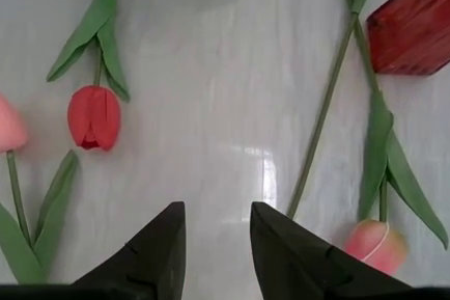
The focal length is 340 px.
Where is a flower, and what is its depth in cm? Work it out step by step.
Position in the image: (93, 110)
Edges: (93, 86), (93, 147)
Span in the image = 147 - 86 = 61 px
True span ≈ 4.4 cm
Depth = focal length · true span / span in the image = 340 · 4.4 / 61 = 24.5 cm
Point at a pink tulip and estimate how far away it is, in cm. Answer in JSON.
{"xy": [376, 245], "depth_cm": 21.4}
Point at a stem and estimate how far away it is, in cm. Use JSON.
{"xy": [301, 184], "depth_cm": 25.0}
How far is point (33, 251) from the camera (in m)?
0.22
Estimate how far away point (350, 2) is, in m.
0.28
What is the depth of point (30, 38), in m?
0.26
